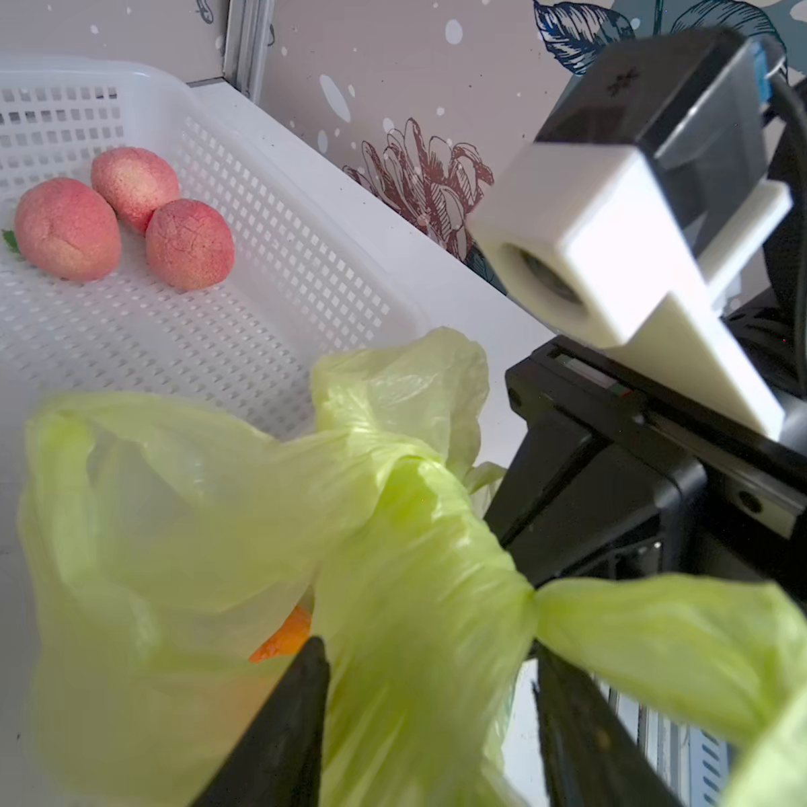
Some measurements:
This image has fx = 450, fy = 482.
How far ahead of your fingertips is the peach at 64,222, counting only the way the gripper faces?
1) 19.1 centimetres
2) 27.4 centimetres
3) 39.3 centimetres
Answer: 2
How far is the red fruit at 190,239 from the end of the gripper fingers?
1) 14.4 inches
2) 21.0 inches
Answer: 1
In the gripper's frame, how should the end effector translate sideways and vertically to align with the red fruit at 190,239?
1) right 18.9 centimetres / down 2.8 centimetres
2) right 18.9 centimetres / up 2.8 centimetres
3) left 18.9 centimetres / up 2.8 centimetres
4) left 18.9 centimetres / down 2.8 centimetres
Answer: 3
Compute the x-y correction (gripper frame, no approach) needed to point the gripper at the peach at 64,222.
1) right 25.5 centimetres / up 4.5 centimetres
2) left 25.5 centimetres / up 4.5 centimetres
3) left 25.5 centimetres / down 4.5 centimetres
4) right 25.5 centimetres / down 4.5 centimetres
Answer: 2
